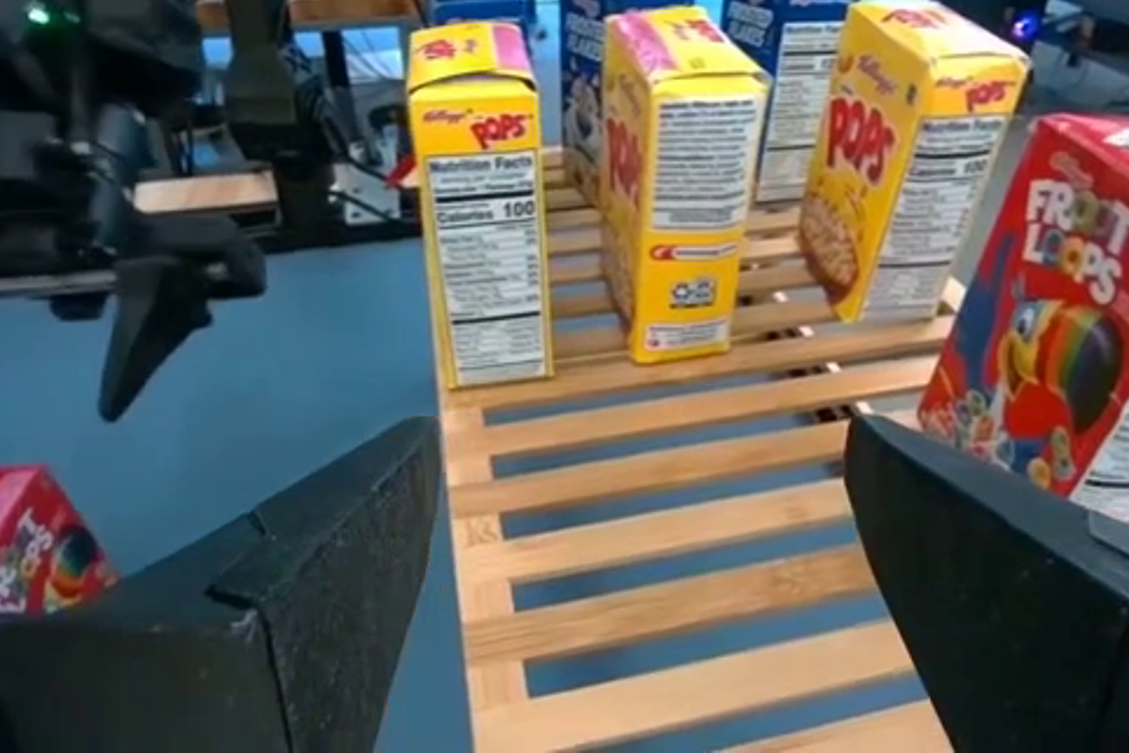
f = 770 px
To centre the yellow cereal box @ 929,76 in the photo, should the camera be panned right or left?
Answer: Right
Would you be wrong to say the yellow cereal box @ 929,76 is in neither the centre nor the right of the picture?
Answer: Yes
